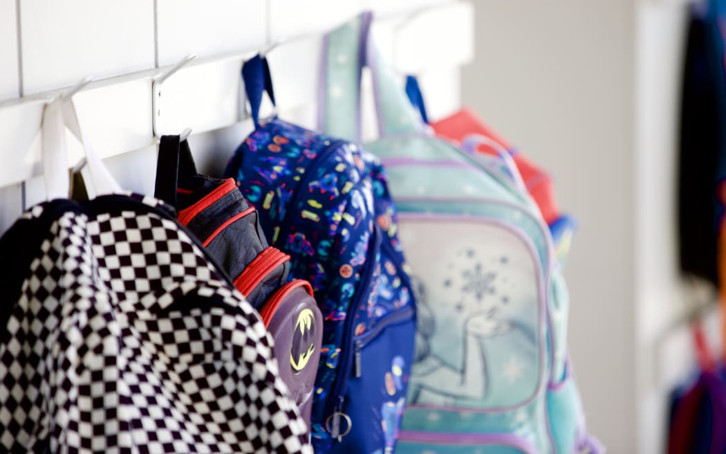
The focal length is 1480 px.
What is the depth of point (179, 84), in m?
1.211
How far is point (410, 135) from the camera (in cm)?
145.0
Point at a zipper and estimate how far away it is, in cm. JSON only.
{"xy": [349, 338], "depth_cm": 126.1}
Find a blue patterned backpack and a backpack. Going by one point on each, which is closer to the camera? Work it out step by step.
Blue patterned backpack: pixel (338, 267), depth ≈ 124.6 cm
Backpack: pixel (465, 281), depth ≈ 142.3 cm
Compare the depths: 124.6 < 142.3
Closer: blue patterned backpack
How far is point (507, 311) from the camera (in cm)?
143.1
